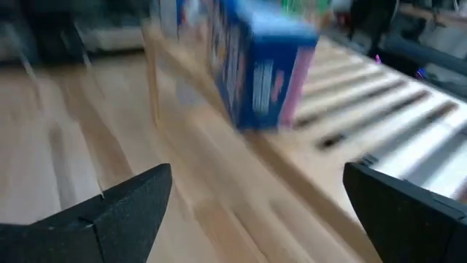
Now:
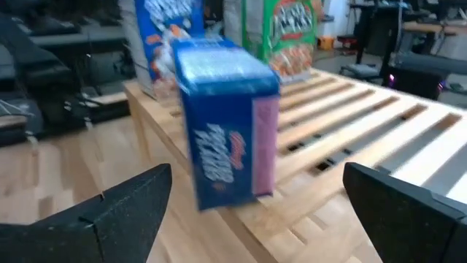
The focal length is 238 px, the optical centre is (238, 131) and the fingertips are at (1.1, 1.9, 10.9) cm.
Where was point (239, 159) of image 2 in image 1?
[276, 93]
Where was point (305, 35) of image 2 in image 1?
[320, 4]
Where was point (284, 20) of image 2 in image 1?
out of view
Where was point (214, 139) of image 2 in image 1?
[264, 74]
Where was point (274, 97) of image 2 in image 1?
[313, 49]
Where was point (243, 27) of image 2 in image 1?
out of view
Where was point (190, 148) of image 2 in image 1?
[244, 79]
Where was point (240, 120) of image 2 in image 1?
[286, 62]
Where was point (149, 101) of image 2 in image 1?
[171, 45]
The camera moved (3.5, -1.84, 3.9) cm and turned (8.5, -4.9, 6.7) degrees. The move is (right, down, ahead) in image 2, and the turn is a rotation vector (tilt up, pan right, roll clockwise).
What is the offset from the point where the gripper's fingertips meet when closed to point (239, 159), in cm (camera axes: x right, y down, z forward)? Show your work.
Match in image 1: (276, 93)
Lens distortion: small
With the camera's turn undone = (276, 93) rotated by (-8.5, 4.9, -6.7) degrees = (294, 123)
Shift in x = 294 - 239 = 55 px
Pixels from centre = 294 - 238 = 56 px
Depth = (focal length * move right - pixels from centre * move ahead) / shift = (238 * 3.5 - 56 * 3.9) / 55 = (833 - 218.4) / 55 = 614.6 / 55 = 11.2 cm
Right of the camera = (x - centre x) * depth / focal length = (239 - 238) * 11.2 / 238 = 0.0 cm
Down from the camera = (y - centre y) * depth / focal length = (159 - 131) * 11.2 / 238 = 1.3 cm
Offset = (right, down, depth) - fingertips = (0.0, 1.3, 11.2) - (1.1, 1.9, 10.9) = (-1.1, -0.6, 0.3) cm
Between the fingers? yes
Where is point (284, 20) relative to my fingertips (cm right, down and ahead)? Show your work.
Match in image 1: out of view, so can't triangulate
Depth by eye ~ 25.9 cm
Right of the camera = (x - centre x) * depth / focal length = (284 - 238) * 25.9 / 238 = 5.0 cm
Down from the camera = (y - centre y) * depth / focal length = (20 - 131) * 25.9 / 238 = -12.1 cm
Offset = (right, down, depth) - fingertips = (5.0, -12.1, 25.9) - (1.1, 1.9, 10.9) = (3.9, -14.0, 15.0) cm
Between the fingers? no
